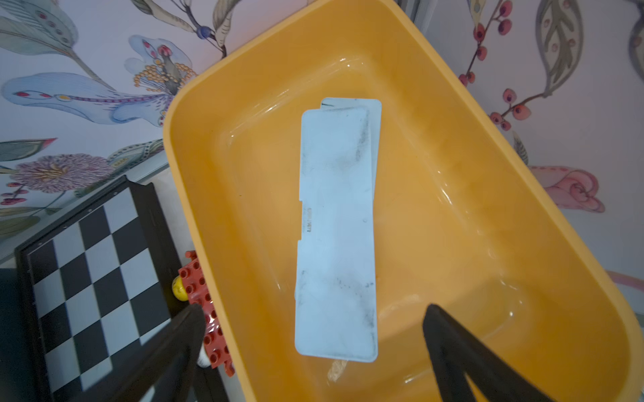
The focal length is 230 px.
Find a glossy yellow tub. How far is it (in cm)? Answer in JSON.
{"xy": [479, 249], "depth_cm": 21.4}
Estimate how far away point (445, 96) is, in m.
0.188
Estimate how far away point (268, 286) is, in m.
0.234
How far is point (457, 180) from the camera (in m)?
0.219
